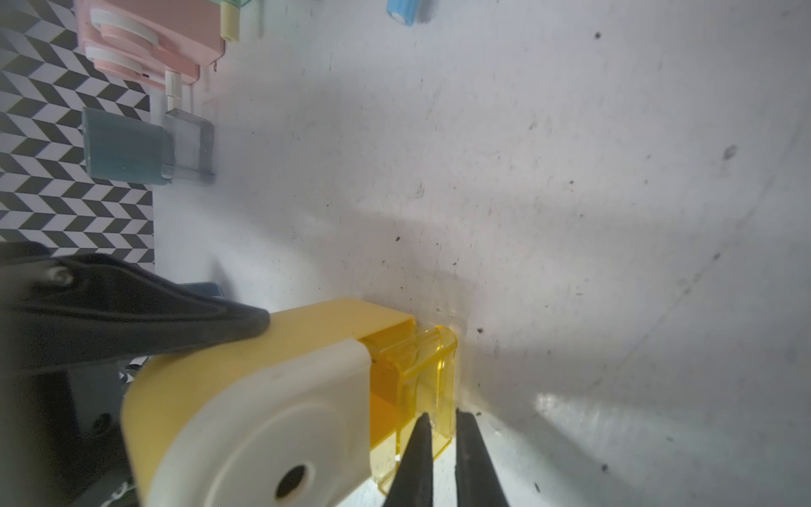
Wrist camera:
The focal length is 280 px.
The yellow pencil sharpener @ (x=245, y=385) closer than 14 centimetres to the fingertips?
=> Yes.
